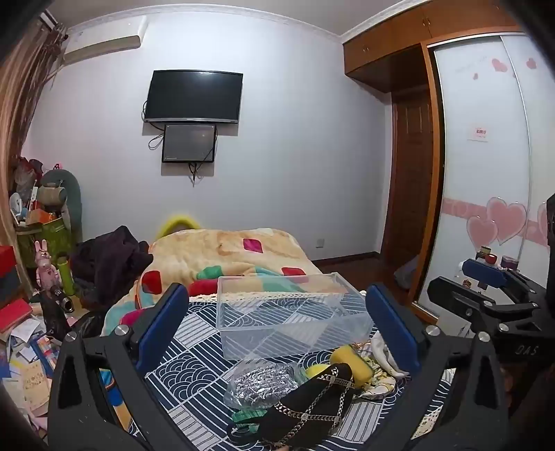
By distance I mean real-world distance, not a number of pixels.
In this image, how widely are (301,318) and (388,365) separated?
0.203 m

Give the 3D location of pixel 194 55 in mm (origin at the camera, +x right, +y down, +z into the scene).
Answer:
(-679, -1372, 1233)

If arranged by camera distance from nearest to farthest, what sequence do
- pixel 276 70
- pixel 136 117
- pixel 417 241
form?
1. pixel 136 117
2. pixel 276 70
3. pixel 417 241

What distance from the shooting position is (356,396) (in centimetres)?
19.5

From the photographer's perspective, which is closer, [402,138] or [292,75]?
[292,75]

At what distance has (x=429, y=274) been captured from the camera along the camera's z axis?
1.162 metres

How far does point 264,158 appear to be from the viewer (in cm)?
167.5

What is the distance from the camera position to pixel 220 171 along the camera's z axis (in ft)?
5.150

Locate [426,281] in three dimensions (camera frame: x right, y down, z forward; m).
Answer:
(1.031, 0.402, 1.188)

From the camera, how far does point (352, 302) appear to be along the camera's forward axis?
37.9cm

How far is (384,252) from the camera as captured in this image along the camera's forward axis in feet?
7.470

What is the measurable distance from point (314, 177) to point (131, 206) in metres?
1.571

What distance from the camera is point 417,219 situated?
6.021 feet

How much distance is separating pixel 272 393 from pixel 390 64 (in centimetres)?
222.6

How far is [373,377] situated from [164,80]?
187.0 cm

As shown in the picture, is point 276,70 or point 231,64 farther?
point 276,70

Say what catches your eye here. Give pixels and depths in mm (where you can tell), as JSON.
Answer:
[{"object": "patchwork quilt", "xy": [222, 257], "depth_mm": 797}, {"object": "sliding-door wardrobe", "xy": [486, 156]}]

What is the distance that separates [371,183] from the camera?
7.108ft
